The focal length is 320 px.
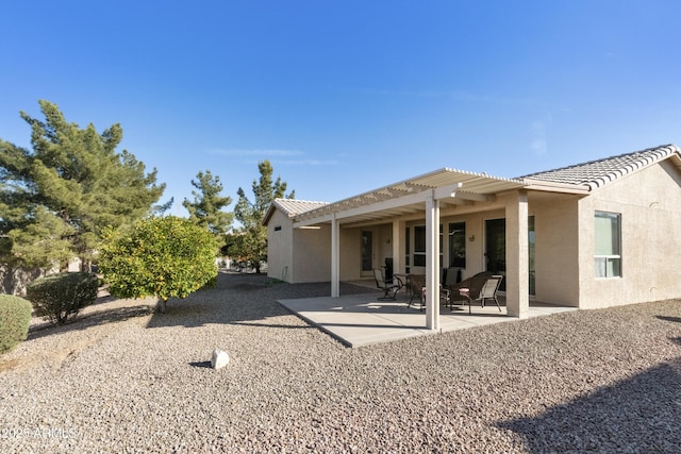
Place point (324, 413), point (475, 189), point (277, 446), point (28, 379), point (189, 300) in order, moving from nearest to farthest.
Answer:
point (277, 446), point (324, 413), point (28, 379), point (475, 189), point (189, 300)

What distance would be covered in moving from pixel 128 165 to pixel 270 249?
909 cm

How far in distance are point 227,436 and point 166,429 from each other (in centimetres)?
63

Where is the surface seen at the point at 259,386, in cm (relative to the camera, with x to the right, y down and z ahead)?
(-101, 198, 392)

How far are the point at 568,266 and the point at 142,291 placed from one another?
1034 cm

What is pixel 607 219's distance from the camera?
342 inches

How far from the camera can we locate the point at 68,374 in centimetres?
439

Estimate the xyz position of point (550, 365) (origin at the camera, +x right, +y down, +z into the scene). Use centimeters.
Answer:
(299, 197, 451)

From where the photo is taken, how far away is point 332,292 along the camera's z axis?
1063 centimetres

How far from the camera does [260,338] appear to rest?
598cm

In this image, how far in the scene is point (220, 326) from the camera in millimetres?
6891

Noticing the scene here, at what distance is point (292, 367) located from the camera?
4.54m

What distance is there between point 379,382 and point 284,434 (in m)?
1.49

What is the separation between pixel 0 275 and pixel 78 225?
10.5ft

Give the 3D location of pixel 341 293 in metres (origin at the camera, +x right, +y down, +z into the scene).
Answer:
(0.02, 2.43, 11.50)

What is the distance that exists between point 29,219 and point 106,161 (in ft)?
11.8

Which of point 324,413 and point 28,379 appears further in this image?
point 28,379

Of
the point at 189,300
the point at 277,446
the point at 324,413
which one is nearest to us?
the point at 277,446

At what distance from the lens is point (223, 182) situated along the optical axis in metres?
24.4

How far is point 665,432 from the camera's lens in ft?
9.54

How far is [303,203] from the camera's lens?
17172 mm

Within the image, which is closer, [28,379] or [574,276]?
[28,379]

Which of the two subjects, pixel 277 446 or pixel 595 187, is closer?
pixel 277 446
